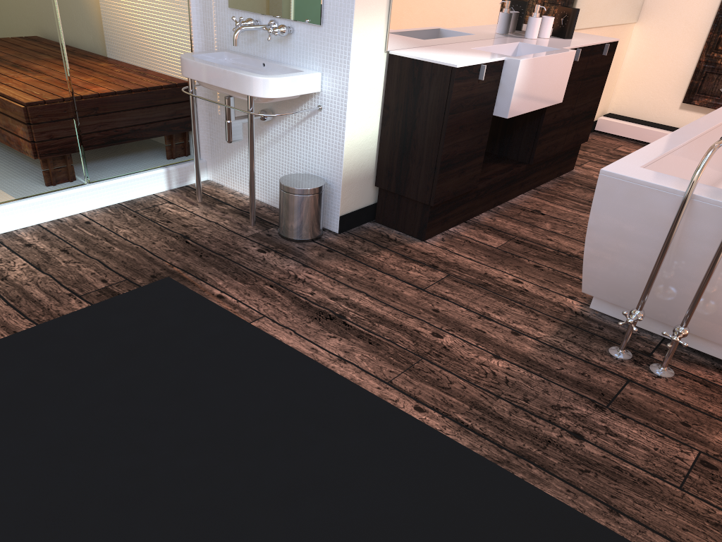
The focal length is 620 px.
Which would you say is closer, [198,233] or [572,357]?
[572,357]

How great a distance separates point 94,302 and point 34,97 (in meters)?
1.05

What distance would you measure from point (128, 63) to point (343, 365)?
1932mm

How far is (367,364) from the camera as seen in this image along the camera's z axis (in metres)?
2.21

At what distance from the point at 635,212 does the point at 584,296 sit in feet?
2.14

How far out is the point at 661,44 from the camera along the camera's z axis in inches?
196

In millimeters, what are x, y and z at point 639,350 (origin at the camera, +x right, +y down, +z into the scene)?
(1079, 210, 2418)

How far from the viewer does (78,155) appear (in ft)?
9.93

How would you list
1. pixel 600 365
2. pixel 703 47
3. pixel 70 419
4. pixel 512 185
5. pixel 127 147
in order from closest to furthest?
pixel 70 419 → pixel 600 365 → pixel 127 147 → pixel 512 185 → pixel 703 47

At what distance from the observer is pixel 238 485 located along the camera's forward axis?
686mm

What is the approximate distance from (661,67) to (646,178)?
3.57m

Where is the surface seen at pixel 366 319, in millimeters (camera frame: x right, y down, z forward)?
(21, 92, 2465)

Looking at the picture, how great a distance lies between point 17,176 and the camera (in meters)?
2.85

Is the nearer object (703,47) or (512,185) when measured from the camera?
(512,185)

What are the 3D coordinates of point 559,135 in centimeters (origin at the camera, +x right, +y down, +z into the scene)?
(122, -99, 383)

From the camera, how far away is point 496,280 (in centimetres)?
283

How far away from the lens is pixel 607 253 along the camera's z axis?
236 centimetres

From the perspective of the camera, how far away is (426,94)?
110 inches

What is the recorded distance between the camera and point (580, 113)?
3948 millimetres

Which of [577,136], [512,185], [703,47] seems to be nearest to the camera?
[512,185]

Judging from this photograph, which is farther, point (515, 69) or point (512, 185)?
point (512, 185)

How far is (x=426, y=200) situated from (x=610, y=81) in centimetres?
306

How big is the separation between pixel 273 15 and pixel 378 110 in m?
0.64
